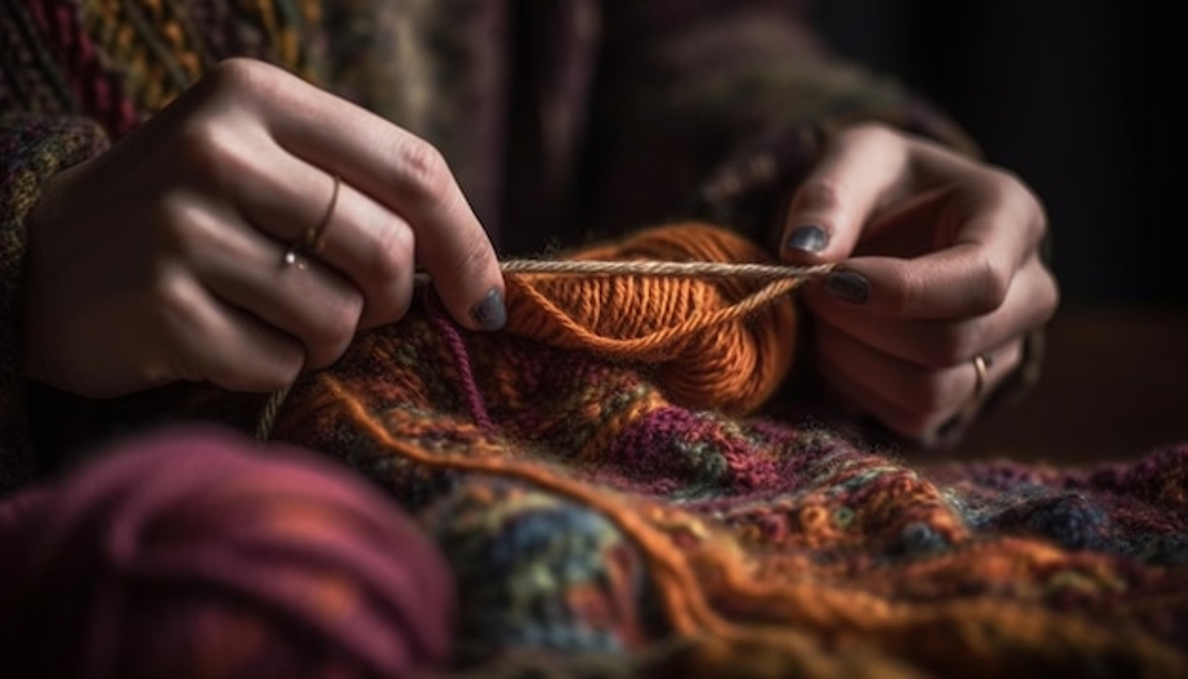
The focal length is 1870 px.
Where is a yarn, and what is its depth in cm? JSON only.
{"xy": [670, 315], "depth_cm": 44.6}
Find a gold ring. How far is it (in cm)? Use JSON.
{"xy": [314, 232], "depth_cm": 41.3}
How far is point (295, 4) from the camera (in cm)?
55.6
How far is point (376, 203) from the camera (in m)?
0.418
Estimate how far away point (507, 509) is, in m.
0.349
